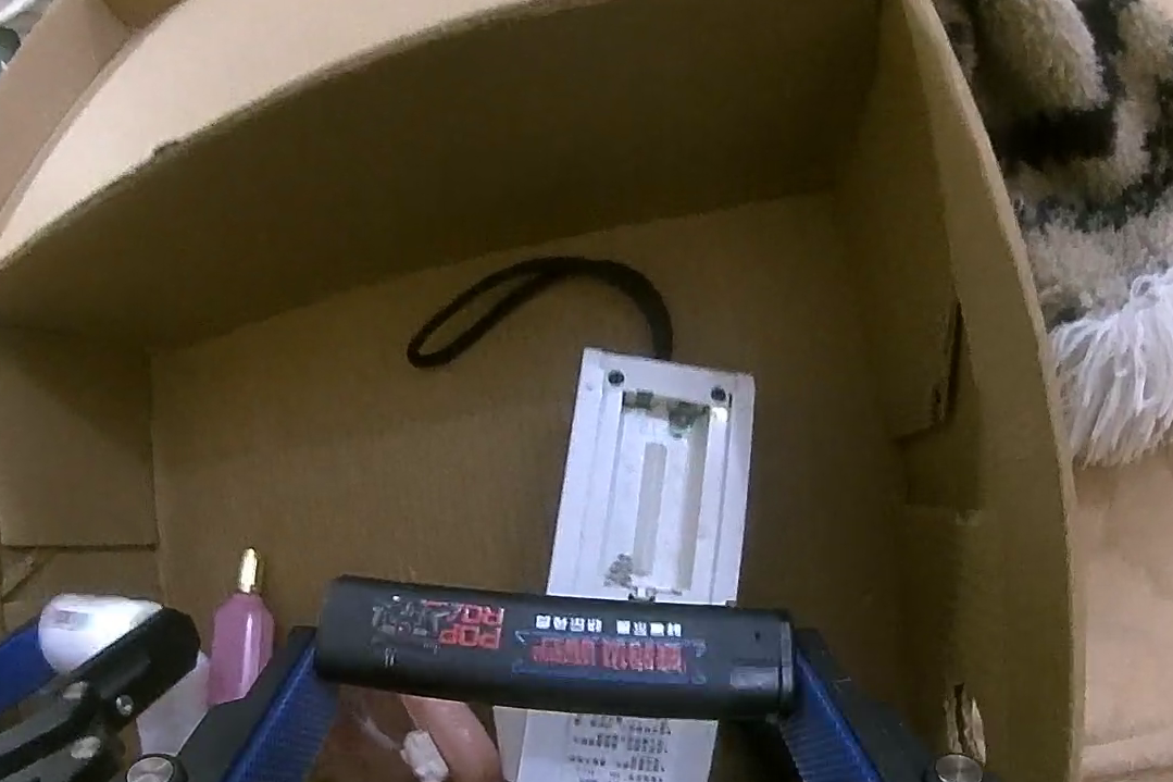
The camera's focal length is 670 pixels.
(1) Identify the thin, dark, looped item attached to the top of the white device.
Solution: A black wrist strap
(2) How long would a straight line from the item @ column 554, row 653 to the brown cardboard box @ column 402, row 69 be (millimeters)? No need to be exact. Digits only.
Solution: 111
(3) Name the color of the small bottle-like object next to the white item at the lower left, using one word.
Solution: Pink
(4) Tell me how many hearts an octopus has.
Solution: An octopus has three hearts.
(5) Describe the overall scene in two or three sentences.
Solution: A gripper with blue and black parts is holding a black object with red and white printing on it. Below it is an open cardboard container with a white device that has an empty compartment, along with a few small items at the lower left. A shaggy, patterned textile is visible outside at the upper right.
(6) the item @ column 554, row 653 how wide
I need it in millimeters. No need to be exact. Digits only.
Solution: 19
